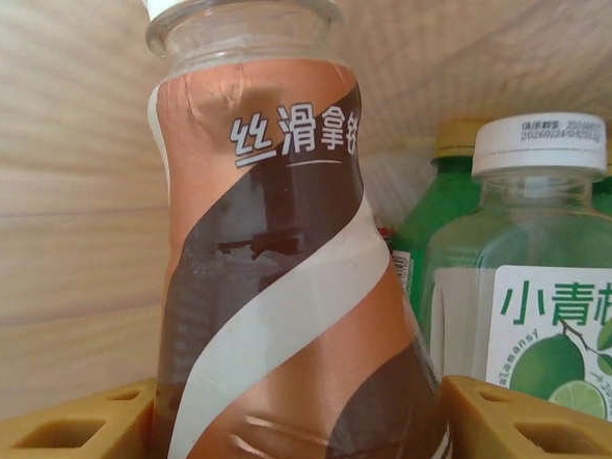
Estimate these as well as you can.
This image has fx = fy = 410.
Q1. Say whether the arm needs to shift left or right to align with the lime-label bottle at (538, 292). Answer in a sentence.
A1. To reach the lime-label bottle at (538, 292), the hand has to go right.

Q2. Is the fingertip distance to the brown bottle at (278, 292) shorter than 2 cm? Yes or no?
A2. No.

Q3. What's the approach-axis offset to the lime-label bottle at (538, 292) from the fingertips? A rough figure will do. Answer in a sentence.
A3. The forward distance from the fingertips along the approach axis to the lime-label bottle at (538, 292) is 0.04 m.

